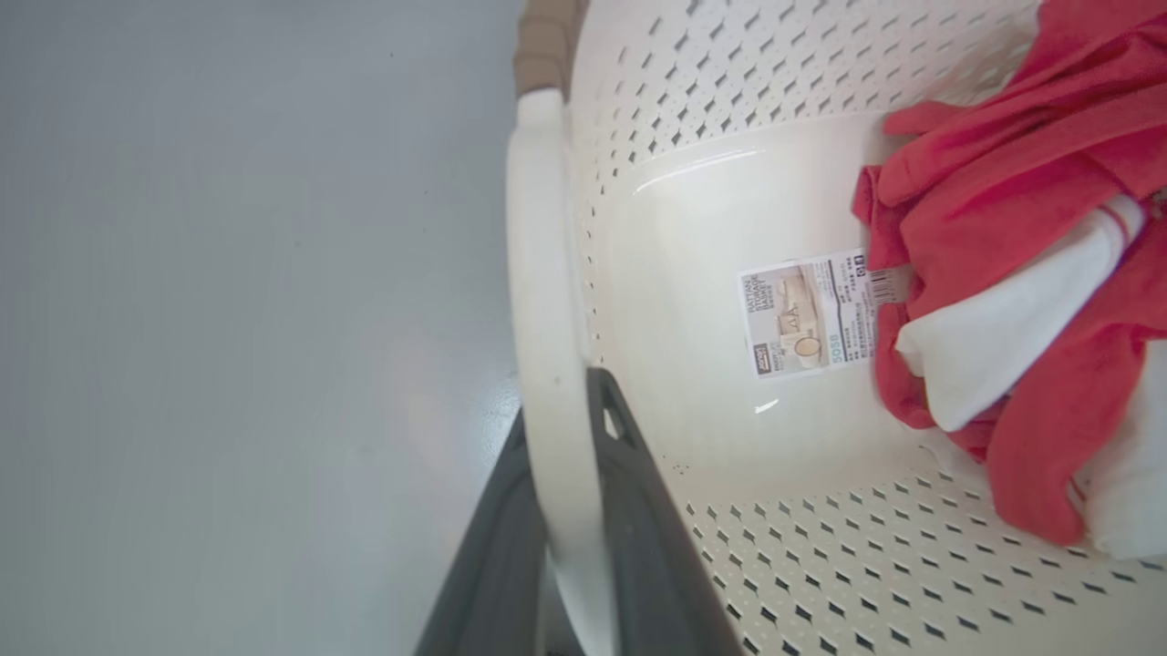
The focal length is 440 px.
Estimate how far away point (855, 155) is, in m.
0.211
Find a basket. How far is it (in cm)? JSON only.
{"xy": [682, 171], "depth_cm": 20.8}
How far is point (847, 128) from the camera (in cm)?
20.5
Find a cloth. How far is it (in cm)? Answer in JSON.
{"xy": [1018, 160], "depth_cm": 15.1}
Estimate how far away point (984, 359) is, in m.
0.174
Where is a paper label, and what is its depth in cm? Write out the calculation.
Position in the image: (812, 297)
Endpoints: (816, 257), (837, 367)
Size in the image = √((837 - 816)² + (367 - 257)²) = 112 px
Real size ≈ 5.8 cm
Depth = focal length · real size / size in the image = 440 · 5.8 / 112 = 22.8 cm
